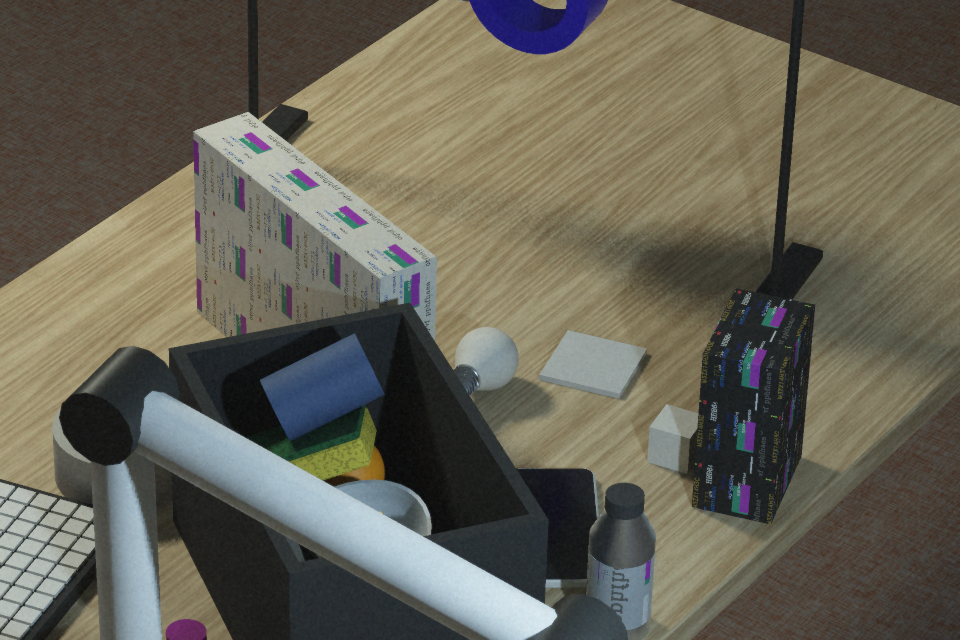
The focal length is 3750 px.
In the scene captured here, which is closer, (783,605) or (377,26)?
(783,605)

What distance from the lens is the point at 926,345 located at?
325.1 centimetres

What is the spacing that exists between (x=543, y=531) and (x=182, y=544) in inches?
14.58

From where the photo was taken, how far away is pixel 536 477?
306.5cm

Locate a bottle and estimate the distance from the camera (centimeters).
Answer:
[623, 558], 285.4 centimeters

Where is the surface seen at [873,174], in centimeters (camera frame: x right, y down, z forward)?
(36.5, -13.5, 348.0)

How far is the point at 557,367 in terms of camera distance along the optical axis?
3200 millimetres

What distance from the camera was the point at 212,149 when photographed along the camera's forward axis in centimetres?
314.4

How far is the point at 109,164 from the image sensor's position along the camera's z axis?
4.957 metres

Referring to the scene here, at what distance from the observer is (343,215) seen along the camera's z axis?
3058 millimetres

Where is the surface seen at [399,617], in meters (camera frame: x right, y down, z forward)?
(-0.059, 0.218, 2.752)

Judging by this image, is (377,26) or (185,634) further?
(377,26)

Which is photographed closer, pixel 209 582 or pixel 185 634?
pixel 185 634

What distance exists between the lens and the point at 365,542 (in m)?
2.427

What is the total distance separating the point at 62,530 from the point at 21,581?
72 mm

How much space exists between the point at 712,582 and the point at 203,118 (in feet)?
7.266

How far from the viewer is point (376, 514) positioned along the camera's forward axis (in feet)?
8.010

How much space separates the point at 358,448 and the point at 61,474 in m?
0.289

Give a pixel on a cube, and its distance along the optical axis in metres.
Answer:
(673, 439), 3.076 metres
